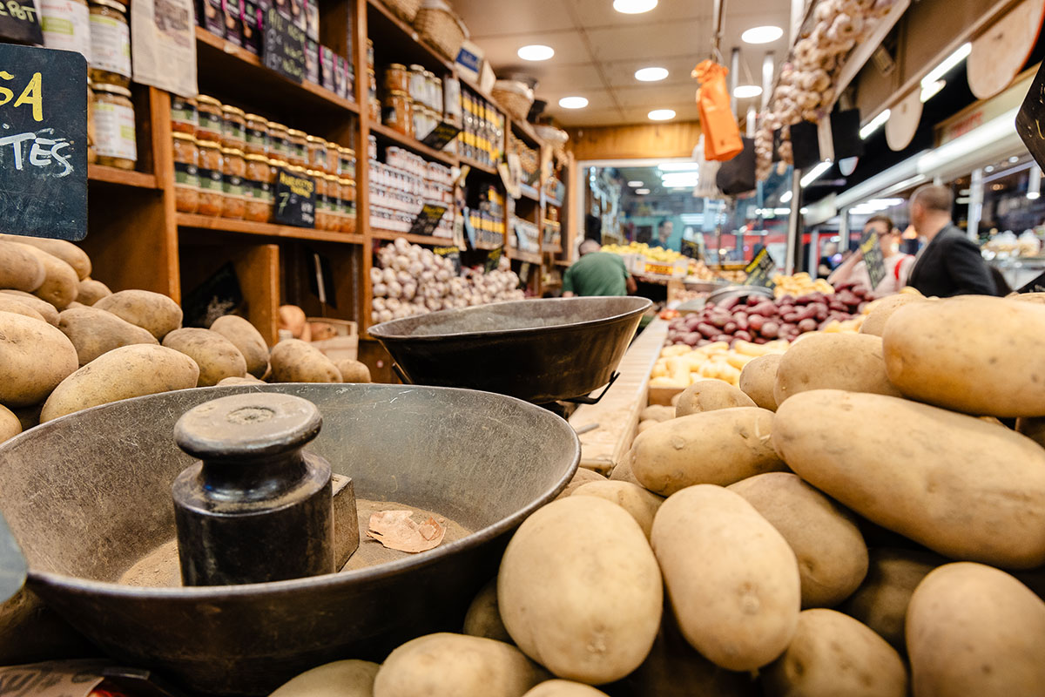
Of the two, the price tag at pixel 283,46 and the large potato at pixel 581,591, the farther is the price tag.
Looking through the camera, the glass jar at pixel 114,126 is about 38.9 in away.
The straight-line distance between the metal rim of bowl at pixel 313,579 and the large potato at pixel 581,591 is 5.1 in.
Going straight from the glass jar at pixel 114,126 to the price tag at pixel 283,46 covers 16.0 in.
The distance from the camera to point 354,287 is 64.5 in.
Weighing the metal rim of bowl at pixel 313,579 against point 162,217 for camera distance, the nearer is the metal rim of bowl at pixel 313,579.
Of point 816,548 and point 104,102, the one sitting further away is point 104,102.
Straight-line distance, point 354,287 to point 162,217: 22.9 in.
